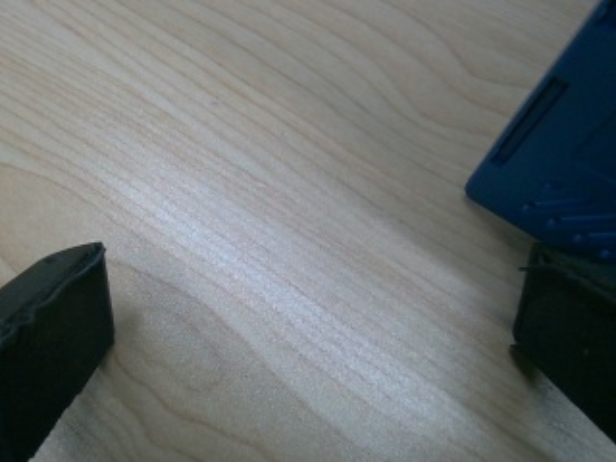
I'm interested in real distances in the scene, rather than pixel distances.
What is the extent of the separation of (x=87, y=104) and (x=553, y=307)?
13.0cm

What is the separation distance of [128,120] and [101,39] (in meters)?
0.04

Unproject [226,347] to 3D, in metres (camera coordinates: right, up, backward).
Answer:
(-0.019, -0.026, -0.093)

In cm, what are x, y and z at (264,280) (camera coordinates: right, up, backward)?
(-1.1, -1.2, -10.1)

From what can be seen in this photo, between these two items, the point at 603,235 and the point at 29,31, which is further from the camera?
the point at 29,31

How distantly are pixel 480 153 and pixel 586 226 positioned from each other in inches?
1.38

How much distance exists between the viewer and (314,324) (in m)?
0.10

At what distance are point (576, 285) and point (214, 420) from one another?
7.3 centimetres

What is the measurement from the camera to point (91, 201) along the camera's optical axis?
10.7cm

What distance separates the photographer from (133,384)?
0.290 feet

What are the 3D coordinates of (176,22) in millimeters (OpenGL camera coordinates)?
(-46, 72, -140)

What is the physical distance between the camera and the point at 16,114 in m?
0.12

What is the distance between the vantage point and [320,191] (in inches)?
4.45

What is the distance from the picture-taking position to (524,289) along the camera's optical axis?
0.08m

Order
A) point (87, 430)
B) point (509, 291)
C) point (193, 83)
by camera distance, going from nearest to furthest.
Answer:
point (87, 430), point (509, 291), point (193, 83)

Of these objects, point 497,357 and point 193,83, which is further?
point 193,83

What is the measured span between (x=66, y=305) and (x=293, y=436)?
5.2cm

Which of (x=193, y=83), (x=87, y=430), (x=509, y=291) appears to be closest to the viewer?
(x=87, y=430)

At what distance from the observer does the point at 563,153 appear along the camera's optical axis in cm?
8.8

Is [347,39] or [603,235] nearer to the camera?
[603,235]

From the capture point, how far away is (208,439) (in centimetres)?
8.5

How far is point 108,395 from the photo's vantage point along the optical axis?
0.285 ft

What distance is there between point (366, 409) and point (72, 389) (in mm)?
58
